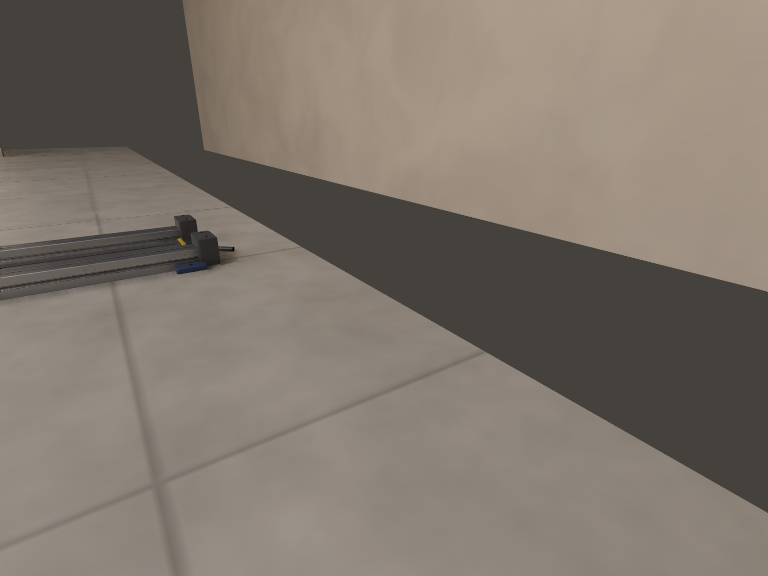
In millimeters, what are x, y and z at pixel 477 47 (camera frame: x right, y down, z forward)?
(268, -689, 1208)

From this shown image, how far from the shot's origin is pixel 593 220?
3.376 ft

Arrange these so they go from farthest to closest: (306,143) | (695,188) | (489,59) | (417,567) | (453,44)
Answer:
(306,143) > (453,44) > (489,59) > (695,188) > (417,567)

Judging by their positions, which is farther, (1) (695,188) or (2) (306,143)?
(2) (306,143)

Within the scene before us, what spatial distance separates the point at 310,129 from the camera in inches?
85.73

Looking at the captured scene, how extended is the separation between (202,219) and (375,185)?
74.6cm

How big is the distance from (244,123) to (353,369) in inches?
116.13

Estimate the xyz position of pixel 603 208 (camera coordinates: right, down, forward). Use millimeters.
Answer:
(522, -189, 1003)

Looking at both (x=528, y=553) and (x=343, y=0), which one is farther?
(x=343, y=0)

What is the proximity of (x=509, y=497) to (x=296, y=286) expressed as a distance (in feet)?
1.785

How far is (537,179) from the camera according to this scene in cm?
113.4

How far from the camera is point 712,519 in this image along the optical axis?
1.093 feet

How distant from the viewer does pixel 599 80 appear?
3.119 feet

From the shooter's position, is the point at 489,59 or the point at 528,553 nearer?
the point at 528,553

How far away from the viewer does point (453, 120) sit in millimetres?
1342

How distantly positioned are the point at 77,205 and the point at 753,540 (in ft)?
6.148

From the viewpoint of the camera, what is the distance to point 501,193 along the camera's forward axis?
124.4 centimetres

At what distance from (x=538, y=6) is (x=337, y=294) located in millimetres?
885

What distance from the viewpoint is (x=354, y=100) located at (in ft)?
5.859

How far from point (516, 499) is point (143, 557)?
0.940 feet

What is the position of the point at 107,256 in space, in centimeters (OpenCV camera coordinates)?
(-54.0, -6.1, 82.3)

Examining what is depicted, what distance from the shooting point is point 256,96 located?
2.710 meters

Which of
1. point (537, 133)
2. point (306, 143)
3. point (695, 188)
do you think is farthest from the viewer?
point (306, 143)
